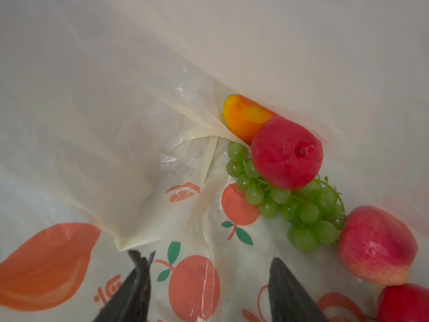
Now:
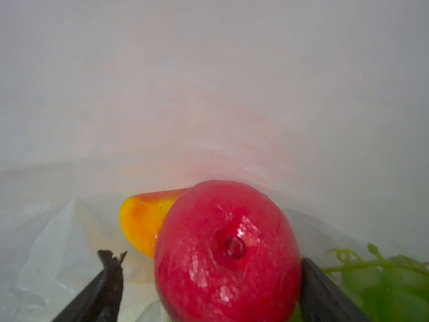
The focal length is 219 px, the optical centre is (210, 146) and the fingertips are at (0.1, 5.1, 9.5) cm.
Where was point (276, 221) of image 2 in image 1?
[320, 151]
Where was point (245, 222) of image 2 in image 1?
[310, 146]
